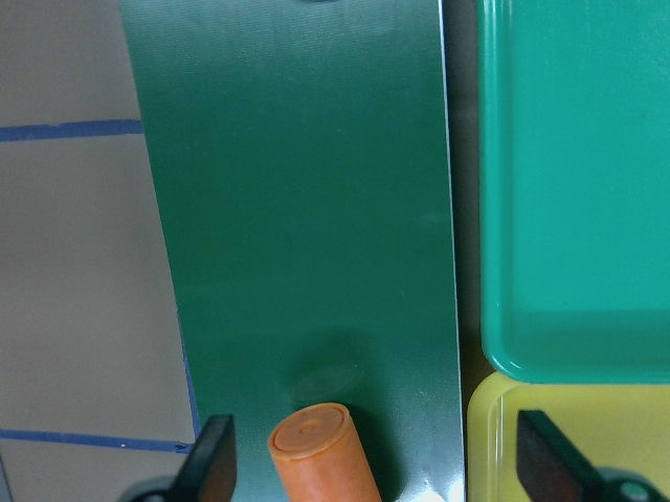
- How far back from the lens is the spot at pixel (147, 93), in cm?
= 23.7
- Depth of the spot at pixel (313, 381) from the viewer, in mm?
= 267
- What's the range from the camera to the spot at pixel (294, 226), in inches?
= 9.7
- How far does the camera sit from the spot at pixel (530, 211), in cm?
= 28.6
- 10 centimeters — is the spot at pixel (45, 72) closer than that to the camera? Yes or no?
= No
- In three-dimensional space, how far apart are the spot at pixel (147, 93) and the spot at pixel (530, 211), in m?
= 0.219
